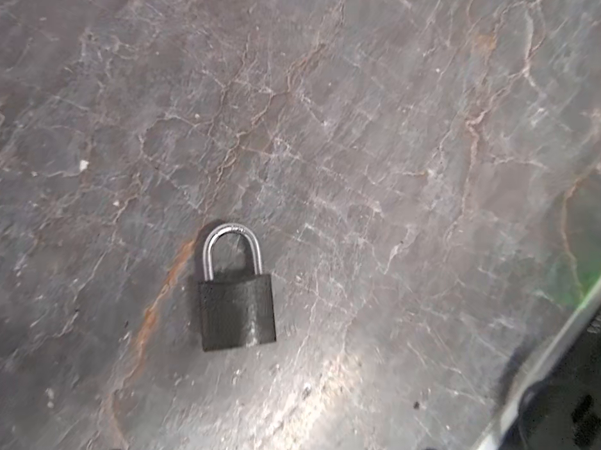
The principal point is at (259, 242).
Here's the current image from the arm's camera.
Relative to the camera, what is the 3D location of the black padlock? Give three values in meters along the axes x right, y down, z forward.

(-0.013, 0.027, 0.183)

